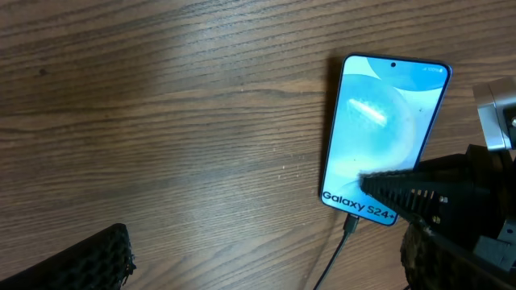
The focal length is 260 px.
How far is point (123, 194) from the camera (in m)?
0.225
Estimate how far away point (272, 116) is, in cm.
23.8
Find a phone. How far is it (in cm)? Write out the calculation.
Location: (391, 87)
Opposite edges: (334, 116), (423, 147)
Span in the image = sqrt((423 - 334)**2 + (147 - 116)**2) = 94 px
Physical span ~ 7.5 cm
Depth = focal length * physical span / span in the image = 260 * 7.5 / 94 = 20.7 cm
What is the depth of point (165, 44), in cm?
19.3
